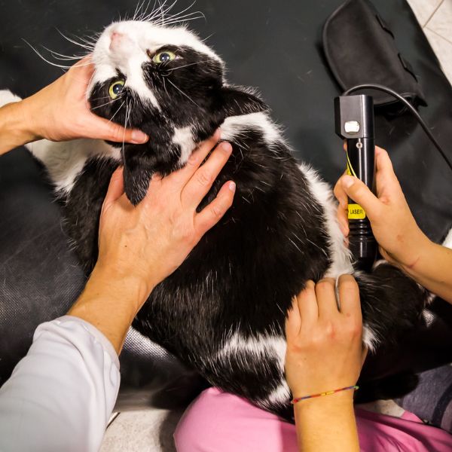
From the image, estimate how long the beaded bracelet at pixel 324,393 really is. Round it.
approx. 7 centimetres

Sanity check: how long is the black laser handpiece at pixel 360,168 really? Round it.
approx. 17 centimetres

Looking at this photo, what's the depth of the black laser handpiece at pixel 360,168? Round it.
approx. 61 centimetres

